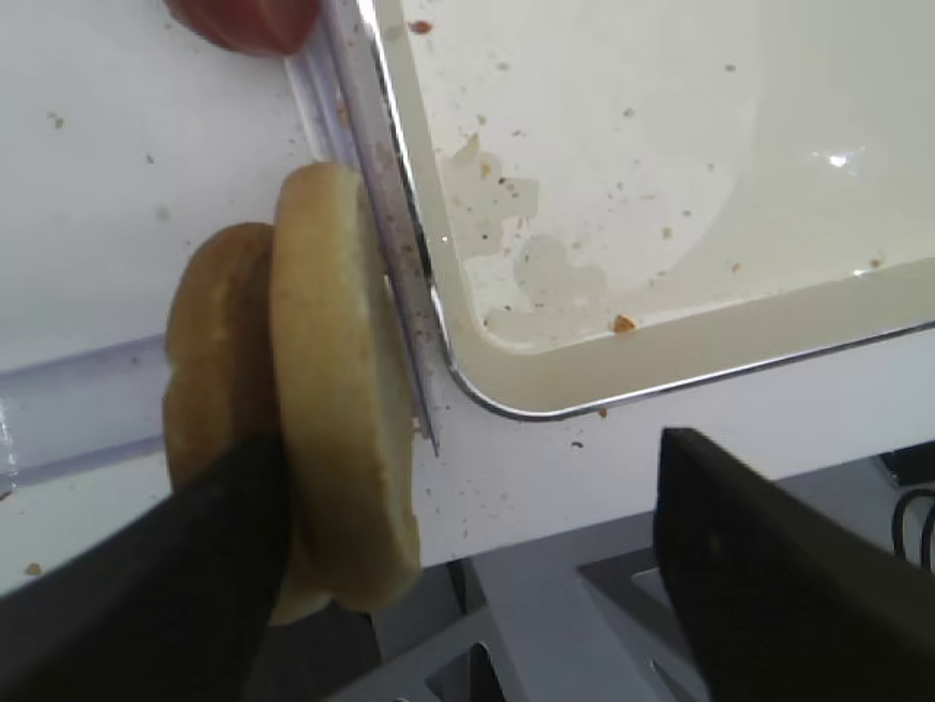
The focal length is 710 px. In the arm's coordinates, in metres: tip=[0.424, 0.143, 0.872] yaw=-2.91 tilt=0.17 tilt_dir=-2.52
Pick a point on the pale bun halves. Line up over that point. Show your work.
Pale bun halves: at (301, 455)
Where the gripper would land: (418, 316)
Error right in the picture ≈ -0.028 m
Error up in the picture ≈ 0.007 m (measured parallel to the ground, though from here the point appears below the landing spot)
Picture right, in the arm's axes = (cos(yaw), sin(yaw)) = (cos(-2.91), sin(-2.91)) = (-0.973, -0.230)
Picture up, in the arm's axes = (-sin(yaw), cos(yaw)) = (0.230, -0.973)
Move = error right × picture right + error up × picture up = -0.028 × (-0.973, -0.230) + 0.007 × (0.230, -0.973) = (0.029, 0.000) m
Goal = tip + move = (0.424, 0.143) + (0.029, 0.000) = (0.453, 0.143) m
Distance to move = √(0.029² + 0.000²) = 0.029 m
Lined up before moving (within 0.02 m)? 0.029 ≥ 0.02, so no
